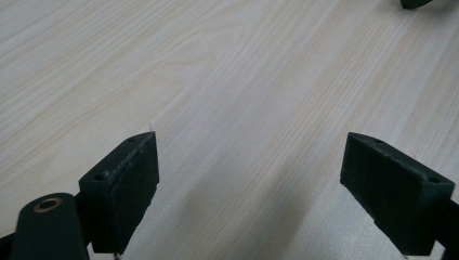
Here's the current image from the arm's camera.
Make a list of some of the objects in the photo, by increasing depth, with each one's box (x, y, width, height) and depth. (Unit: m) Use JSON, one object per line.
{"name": "black object", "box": [0, 132, 159, 128], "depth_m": 0.076}
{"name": "black object", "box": [340, 133, 119, 126], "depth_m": 0.079}

